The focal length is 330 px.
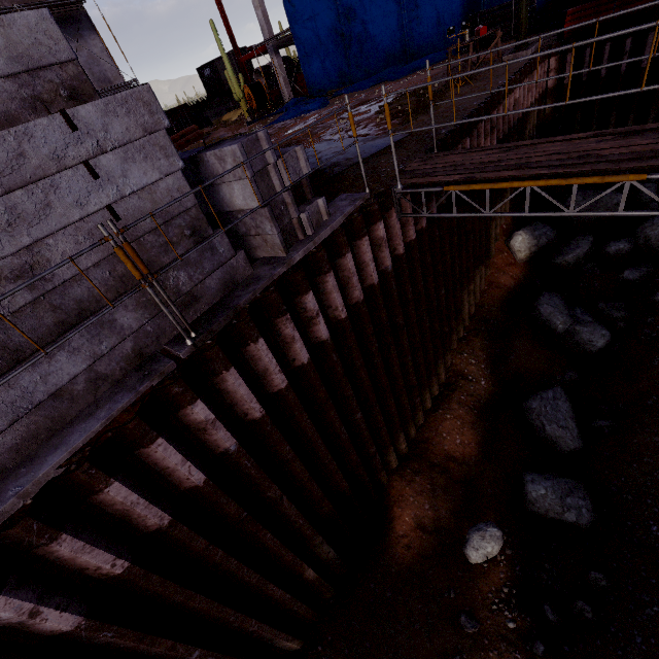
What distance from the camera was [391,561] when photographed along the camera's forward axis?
7.29 metres

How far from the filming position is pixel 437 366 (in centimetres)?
937

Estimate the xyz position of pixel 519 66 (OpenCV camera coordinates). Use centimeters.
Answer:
(587, -813, 1018)

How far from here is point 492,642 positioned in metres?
6.11

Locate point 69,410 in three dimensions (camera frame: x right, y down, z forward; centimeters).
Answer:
(-256, 80, 325)

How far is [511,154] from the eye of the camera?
195 inches

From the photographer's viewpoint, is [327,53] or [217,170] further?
[327,53]

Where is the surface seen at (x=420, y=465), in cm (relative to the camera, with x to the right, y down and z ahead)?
(230, 344, 831)

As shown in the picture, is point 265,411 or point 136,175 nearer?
point 136,175

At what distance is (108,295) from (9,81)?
200cm

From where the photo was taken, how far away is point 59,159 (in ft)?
9.30

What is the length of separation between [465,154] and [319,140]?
20.9 ft

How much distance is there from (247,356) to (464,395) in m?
7.25

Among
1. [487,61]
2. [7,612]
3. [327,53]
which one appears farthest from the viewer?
[327,53]

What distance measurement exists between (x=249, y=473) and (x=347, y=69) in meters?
25.2

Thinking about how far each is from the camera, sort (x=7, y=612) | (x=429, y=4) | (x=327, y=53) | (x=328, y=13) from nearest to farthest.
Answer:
(x=7, y=612), (x=429, y=4), (x=328, y=13), (x=327, y=53)

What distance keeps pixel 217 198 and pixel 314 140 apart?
7.75 metres

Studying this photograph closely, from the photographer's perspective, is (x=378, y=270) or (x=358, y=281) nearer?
(x=358, y=281)

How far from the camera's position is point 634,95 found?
35.3 feet

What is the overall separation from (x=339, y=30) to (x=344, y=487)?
25228mm

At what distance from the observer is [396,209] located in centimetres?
568

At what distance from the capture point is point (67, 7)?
18812mm

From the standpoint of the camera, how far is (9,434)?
2.93m
